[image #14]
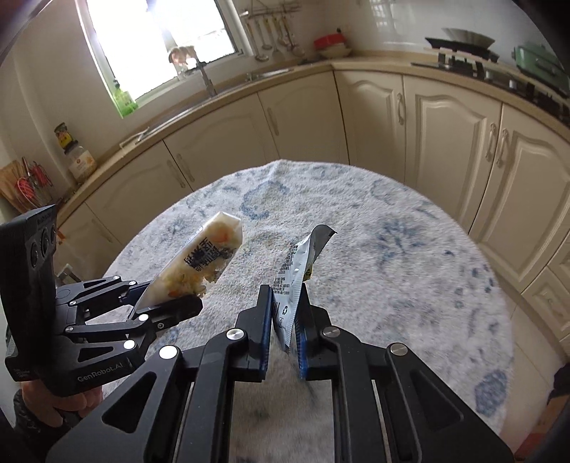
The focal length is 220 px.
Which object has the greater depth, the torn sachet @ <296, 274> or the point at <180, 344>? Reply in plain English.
Between the torn sachet @ <296, 274> and the point at <180, 344>, the one lying at greater depth is the point at <180, 344>.
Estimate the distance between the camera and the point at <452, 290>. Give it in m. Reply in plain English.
From the lens, the point at <452, 290> is about 0.139 metres away.
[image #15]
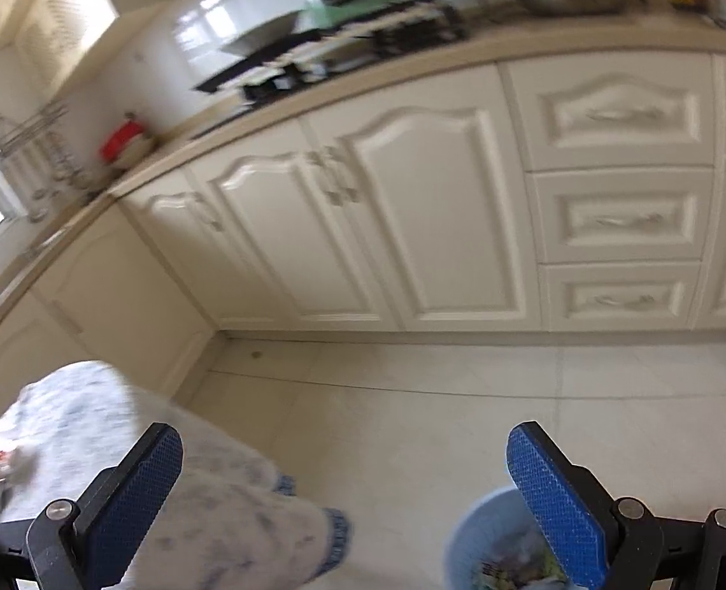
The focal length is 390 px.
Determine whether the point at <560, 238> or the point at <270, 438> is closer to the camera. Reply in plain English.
The point at <560, 238> and the point at <270, 438> differ in depth, and the closer of them is the point at <560, 238>.
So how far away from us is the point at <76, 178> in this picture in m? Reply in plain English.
The distance from the camera to the point at <76, 178> is 1.362 metres.
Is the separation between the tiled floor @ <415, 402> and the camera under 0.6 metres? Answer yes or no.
no
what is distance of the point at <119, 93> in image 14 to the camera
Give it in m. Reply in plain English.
The distance from the camera to the point at <119, 93> in image 14 comes out to 0.841 metres.
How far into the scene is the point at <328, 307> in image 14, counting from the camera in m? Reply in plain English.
The point at <328, 307> in image 14 is at a depth of 0.172 metres.
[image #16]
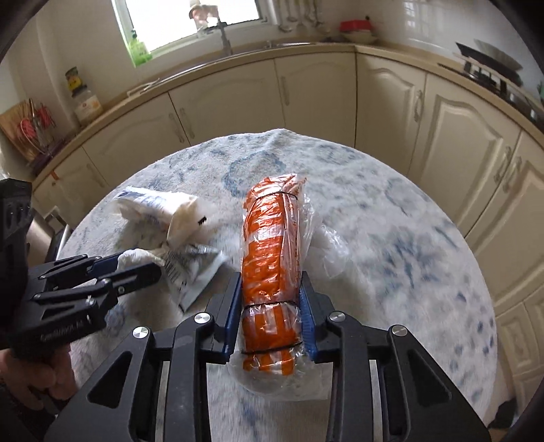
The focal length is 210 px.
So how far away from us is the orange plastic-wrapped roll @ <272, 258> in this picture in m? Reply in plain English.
Relative to the camera, the orange plastic-wrapped roll @ <272, 258> sits at a depth of 0.106 metres.
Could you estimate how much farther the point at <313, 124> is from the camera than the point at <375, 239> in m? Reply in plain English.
The point at <313, 124> is more remote from the camera than the point at <375, 239> by 0.765 metres.
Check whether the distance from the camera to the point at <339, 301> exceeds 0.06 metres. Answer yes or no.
yes
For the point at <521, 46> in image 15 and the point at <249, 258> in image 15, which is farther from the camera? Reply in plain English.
Of the point at <521, 46> in image 15 and the point at <249, 258> in image 15, the more remote from the camera is the point at <249, 258> in image 15.
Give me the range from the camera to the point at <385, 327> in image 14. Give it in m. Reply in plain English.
Along the camera's viewing axis, the point at <385, 327> in image 14 is 0.144 metres out.
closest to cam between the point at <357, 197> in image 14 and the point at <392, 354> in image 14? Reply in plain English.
Between the point at <357, 197> in image 14 and the point at <392, 354> in image 14, the lens is nearest to the point at <392, 354> in image 14.
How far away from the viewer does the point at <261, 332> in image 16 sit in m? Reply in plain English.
The point at <261, 332> in image 16 sits 0.087 metres from the camera.
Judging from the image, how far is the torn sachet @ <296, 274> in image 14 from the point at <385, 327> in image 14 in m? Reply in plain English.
distance from the torn sachet @ <296, 274> in image 14 to the point at <385, 327> in image 14 is roughly 0.101 metres
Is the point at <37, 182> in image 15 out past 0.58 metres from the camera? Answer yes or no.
yes
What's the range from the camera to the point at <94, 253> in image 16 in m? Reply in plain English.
The distance from the camera to the point at <94, 253> in image 16 comes out to 0.202 metres.
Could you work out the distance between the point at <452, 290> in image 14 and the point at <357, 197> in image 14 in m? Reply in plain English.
The point at <452, 290> in image 14 and the point at <357, 197> in image 14 are 0.152 metres apart.
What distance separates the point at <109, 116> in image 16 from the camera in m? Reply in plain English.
The point at <109, 116> in image 16 sits 0.561 metres from the camera.
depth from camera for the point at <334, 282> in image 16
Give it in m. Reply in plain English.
In camera coordinates, the point at <334, 282> in image 16 has a depth of 0.136 metres.
